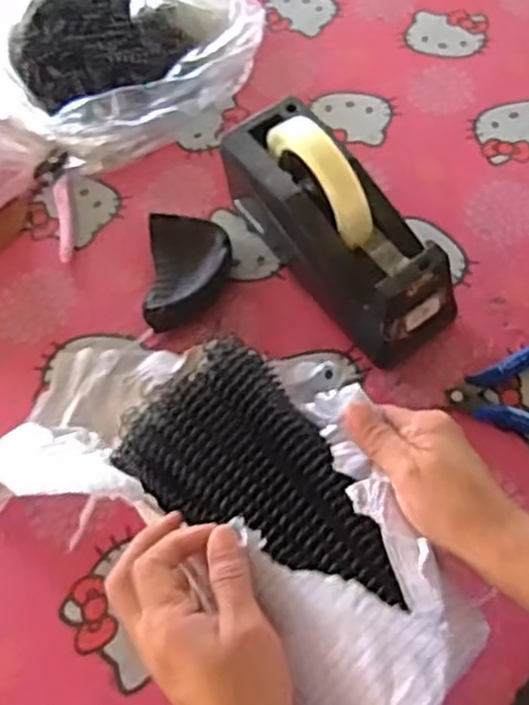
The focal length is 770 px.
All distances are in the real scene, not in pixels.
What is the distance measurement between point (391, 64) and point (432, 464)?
455mm

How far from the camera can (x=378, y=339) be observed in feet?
1.784

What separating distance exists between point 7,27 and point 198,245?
0.337m

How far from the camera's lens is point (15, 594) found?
544 mm

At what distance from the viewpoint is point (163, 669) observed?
40.8 cm

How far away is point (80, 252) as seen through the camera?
0.656 m

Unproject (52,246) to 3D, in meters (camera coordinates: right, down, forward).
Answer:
(-0.175, -0.092, 0.661)

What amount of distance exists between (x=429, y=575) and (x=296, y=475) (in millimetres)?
88

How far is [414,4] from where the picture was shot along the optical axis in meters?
0.756

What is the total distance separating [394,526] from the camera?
42.6 centimetres

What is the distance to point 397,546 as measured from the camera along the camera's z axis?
0.423m

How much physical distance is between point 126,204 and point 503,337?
33.5 centimetres

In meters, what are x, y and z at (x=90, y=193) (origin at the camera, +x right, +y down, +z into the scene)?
(-0.151, -0.142, 0.683)

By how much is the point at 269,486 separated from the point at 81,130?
1.258 ft

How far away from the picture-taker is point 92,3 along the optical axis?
0.746m

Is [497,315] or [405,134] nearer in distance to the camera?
[497,315]

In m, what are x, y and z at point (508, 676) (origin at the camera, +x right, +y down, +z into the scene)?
(0.145, 0.187, 0.479)

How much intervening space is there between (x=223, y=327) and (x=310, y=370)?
0.082 meters

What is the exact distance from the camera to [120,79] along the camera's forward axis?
69.5cm
